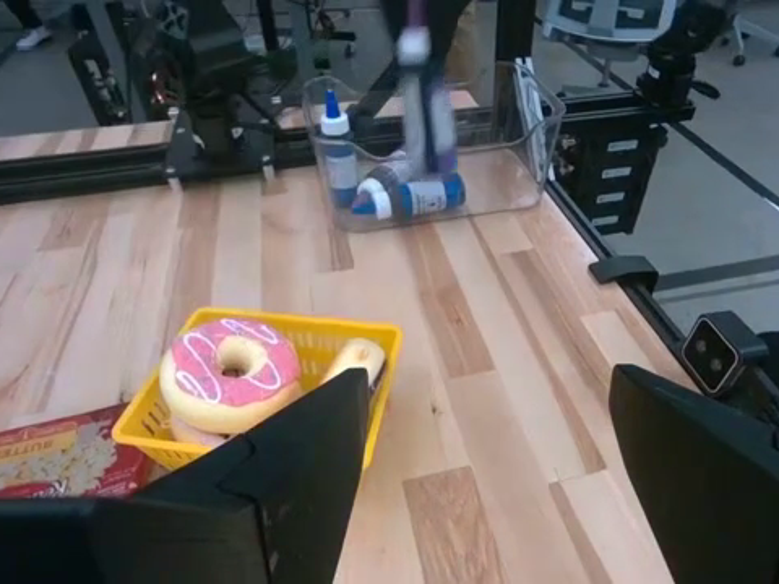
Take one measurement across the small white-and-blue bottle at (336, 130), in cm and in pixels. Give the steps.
Actual size ≈ 11.7 cm
Opposite edges: (331, 89), (347, 206)
Size in pixels = √((347 - 331)² + (206 - 89)²) = 118 px
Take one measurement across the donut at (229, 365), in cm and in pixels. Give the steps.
Actual size ≈ 8.2 cm
Opposite edges: (167, 406), (291, 343)
Size in pixels = √((291 - 167)² + (406 - 343)²) = 139 px
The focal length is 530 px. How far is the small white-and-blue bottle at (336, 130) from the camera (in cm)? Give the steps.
Depth = focal length · actual size / size in pixels = 530 · 11.7 / 118 = 52.6 cm
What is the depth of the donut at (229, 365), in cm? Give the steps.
Depth = focal length · actual size / size in pixels = 530 · 8.2 / 139 = 31.3 cm
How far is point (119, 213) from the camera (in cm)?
58.1
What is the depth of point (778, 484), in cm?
6.1
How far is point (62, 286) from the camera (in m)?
0.49
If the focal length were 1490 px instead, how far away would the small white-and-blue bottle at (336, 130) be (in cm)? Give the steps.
Depth = focal length · actual size / size in pixels = 1490 · 11.7 / 118 = 147.7 cm
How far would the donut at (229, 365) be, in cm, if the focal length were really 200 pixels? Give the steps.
Depth = focal length · actual size / size in pixels = 200 · 8.2 / 139 = 11.8 cm
